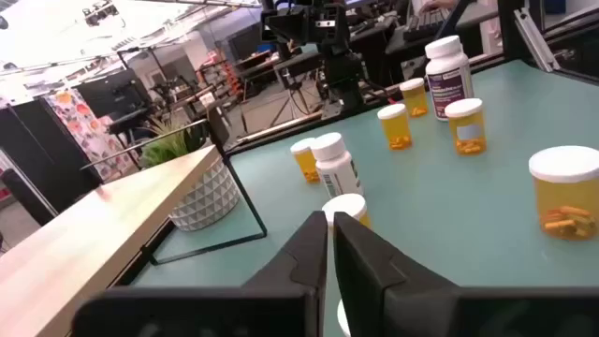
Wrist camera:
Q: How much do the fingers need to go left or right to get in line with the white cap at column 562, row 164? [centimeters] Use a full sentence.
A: The left/right gap between the gripper fingers and the white cap at column 562, row 164 measures 19.4 cm to the right.
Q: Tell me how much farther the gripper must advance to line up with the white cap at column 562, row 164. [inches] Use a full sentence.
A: Looking down the gripper's axis, the fingertips are behind the white cap at column 562, row 164 by 5.0 in.
